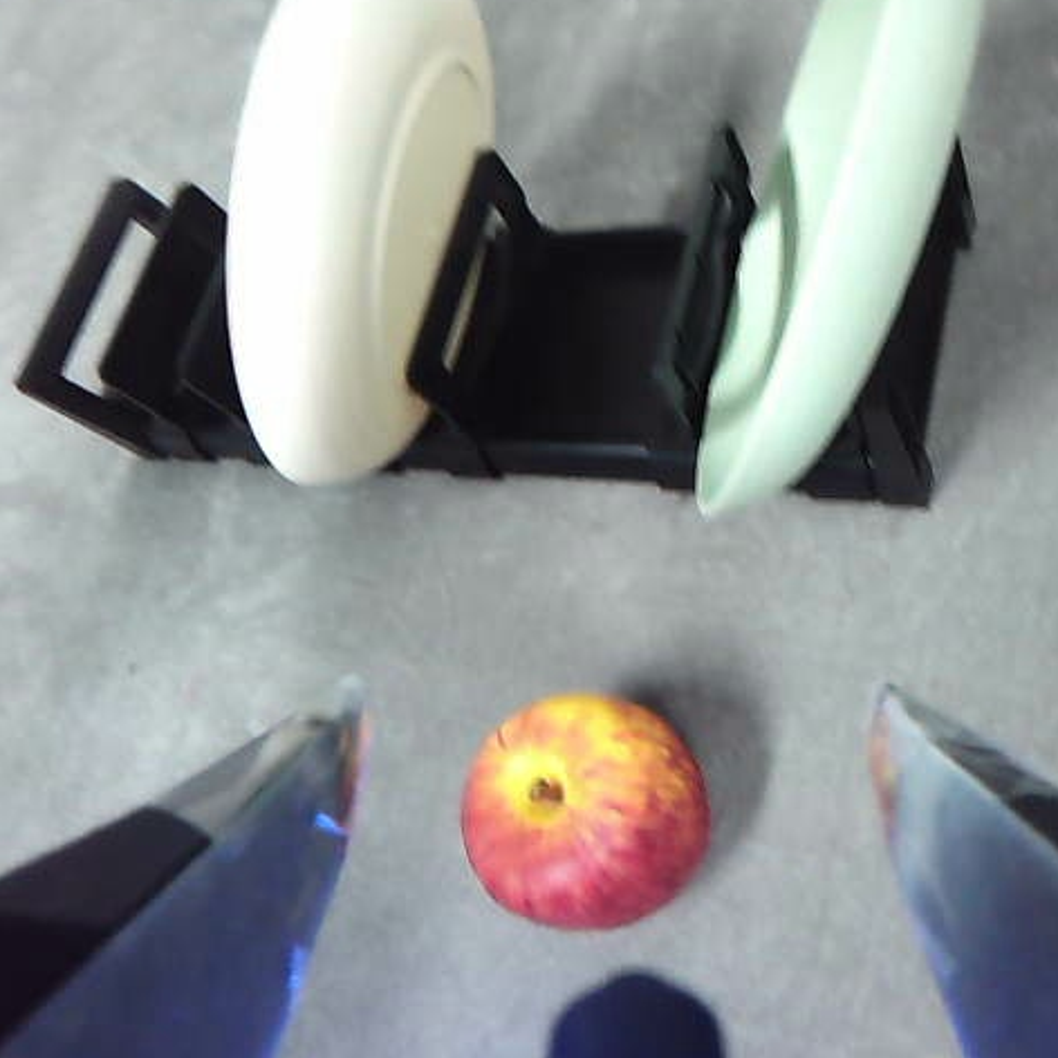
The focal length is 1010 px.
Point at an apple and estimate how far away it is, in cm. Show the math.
Pixel: (586, 796)
Edges: (462, 812), (707, 812)
Size in pixels = 707 - 462 = 245 px
True size ≈ 7.4 cm
Depth = focal length × true size / size in pixels = 1010 × 7.4 / 245 = 30.5 cm
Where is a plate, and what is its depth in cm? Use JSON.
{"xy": [366, 124], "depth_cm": 29.3}
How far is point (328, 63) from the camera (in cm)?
27.8
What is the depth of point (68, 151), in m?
0.68
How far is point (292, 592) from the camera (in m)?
0.45
